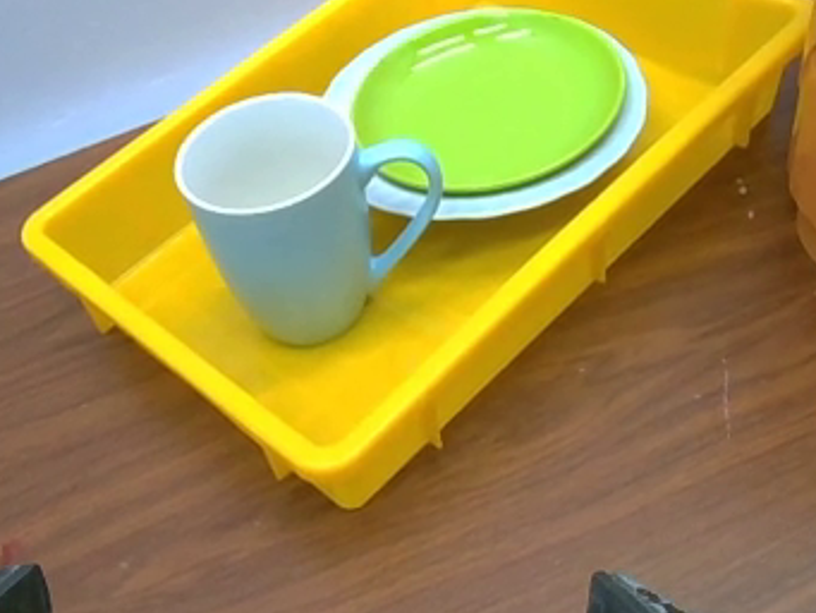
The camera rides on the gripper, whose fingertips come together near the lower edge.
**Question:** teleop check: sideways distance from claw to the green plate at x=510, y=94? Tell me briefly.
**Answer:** Should be 92 millimeters to the right.

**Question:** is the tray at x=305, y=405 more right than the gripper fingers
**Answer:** No.

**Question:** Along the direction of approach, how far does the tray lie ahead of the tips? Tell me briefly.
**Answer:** About 240 millimeters along the axis.

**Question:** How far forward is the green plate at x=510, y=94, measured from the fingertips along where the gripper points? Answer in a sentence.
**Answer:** The green plate at x=510, y=94 is 401 millimeters ahead.

